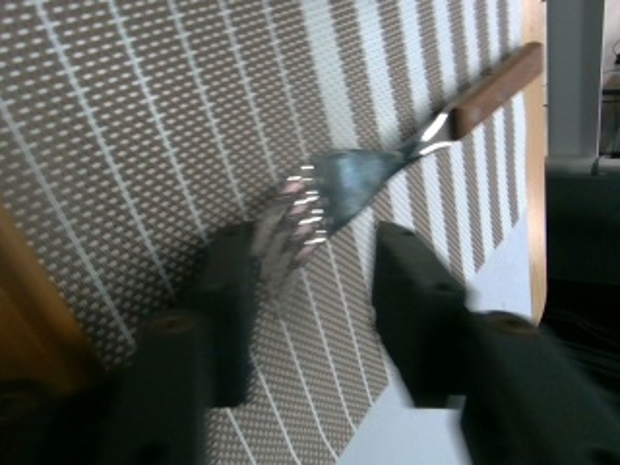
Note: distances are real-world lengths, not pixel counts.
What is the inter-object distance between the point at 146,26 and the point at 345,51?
0.197 ft

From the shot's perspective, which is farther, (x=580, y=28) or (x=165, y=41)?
(x=580, y=28)

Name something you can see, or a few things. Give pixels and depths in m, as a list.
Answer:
- fork (332, 183): 0.123 m

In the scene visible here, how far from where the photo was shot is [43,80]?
2.57 inches

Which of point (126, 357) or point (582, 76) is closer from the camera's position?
point (126, 357)

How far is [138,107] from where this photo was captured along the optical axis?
7.8 cm

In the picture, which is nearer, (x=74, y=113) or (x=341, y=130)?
(x=74, y=113)

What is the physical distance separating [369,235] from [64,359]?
0.10 meters

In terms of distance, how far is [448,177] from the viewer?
0.583ft

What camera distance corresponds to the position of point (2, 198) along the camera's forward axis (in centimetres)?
6.3

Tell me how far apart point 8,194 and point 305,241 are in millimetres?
73

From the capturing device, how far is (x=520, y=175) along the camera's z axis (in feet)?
0.78

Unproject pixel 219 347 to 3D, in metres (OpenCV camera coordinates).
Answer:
(-0.016, 0.020, 0.072)

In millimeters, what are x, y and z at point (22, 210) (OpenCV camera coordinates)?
(-48, -4, 66)

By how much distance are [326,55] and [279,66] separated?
18mm

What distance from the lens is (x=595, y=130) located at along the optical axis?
1499 mm

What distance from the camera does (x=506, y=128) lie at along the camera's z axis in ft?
0.71

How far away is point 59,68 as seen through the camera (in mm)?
67
